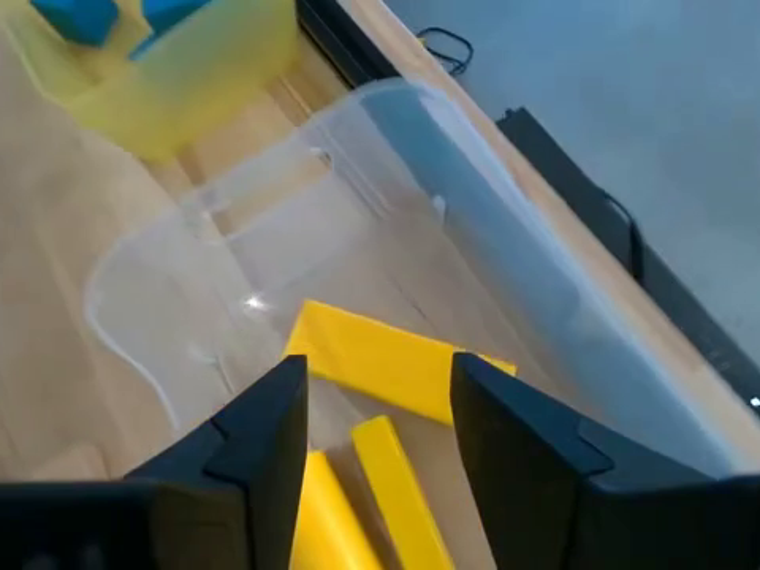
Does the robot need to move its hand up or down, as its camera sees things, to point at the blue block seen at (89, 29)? up
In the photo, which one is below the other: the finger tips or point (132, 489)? point (132, 489)
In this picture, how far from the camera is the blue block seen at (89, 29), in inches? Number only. 11.8
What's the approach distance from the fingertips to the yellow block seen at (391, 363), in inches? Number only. 3.3
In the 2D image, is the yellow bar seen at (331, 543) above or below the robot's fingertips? below
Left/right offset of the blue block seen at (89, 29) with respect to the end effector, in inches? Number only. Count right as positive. -6.1
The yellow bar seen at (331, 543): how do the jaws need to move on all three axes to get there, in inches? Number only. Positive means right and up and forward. -0.5, -3.7, 1.6
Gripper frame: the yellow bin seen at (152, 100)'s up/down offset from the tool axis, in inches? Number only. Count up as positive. 2.1
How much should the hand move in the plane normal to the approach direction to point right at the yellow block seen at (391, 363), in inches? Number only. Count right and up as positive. 0.5, -1.8
